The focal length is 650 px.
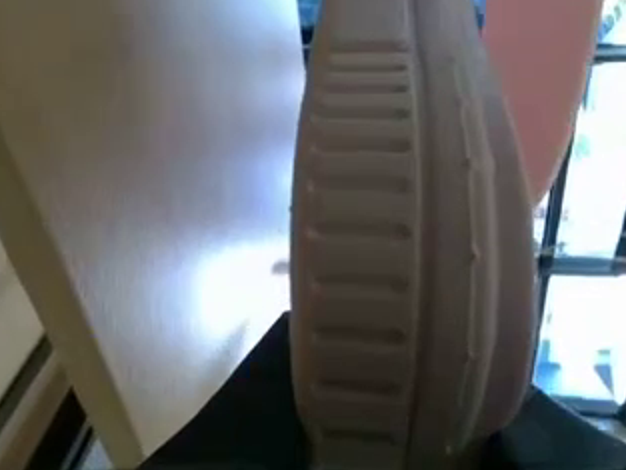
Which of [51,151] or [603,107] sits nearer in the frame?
[51,151]

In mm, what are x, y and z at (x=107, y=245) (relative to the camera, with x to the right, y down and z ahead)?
(-42, 2, 133)

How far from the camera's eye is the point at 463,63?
0.246 feet

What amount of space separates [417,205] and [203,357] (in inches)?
5.09

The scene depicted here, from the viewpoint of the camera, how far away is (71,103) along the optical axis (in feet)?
0.391

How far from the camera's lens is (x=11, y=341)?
0.321 m

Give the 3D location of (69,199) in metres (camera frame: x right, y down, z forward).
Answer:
(-0.045, -0.007, 0.119)

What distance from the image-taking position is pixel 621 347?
4.279 metres

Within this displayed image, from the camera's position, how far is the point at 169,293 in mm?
163

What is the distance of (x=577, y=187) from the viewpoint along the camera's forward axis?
3.862 m

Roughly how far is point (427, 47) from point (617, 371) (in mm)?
4846

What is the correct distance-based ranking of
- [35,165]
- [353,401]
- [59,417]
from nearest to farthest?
[353,401] → [35,165] → [59,417]

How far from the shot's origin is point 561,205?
393.4cm

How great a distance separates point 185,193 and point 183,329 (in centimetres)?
3.6

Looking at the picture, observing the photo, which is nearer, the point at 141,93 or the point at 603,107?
the point at 141,93

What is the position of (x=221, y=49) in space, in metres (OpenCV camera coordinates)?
(-0.028, -0.057, 0.197)

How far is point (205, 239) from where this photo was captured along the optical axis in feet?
0.614

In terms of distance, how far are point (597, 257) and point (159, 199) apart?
4276 mm

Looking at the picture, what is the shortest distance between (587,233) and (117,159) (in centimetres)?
420.2

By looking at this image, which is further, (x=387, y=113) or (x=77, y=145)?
(x=77, y=145)

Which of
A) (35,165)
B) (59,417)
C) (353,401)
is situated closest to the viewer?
(353,401)

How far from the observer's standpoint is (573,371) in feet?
14.595

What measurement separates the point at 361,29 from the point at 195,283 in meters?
0.115
